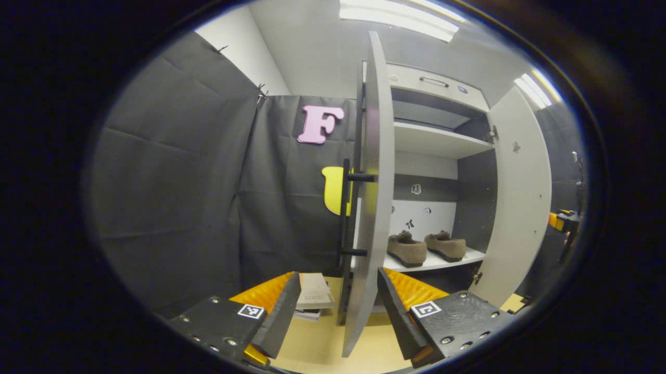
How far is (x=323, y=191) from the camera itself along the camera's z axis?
1132 millimetres

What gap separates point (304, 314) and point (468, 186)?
3.254ft

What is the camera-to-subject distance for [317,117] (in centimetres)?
122.1

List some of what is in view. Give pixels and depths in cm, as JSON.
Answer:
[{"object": "open shoe cabinet", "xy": [442, 141], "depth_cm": 51.4}]

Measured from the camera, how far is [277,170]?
111.0 cm

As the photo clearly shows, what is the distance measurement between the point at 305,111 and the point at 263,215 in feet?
3.206

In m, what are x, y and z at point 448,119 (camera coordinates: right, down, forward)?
(0.565, -0.387, 0.600)

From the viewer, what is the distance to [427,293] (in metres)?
0.079

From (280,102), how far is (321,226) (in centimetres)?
121.6

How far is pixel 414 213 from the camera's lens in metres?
0.701

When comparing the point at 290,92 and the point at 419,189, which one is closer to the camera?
the point at 419,189

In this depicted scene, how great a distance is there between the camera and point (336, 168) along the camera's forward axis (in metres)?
1.154

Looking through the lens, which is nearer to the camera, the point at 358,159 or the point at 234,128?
the point at 358,159

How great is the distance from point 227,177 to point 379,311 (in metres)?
1.122

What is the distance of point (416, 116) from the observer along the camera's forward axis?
65.3 cm

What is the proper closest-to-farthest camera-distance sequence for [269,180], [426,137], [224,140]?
[426,137] < [224,140] < [269,180]

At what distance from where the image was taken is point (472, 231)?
19.72 inches

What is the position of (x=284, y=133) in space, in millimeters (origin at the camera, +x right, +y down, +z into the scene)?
(-372, -490, 1173)
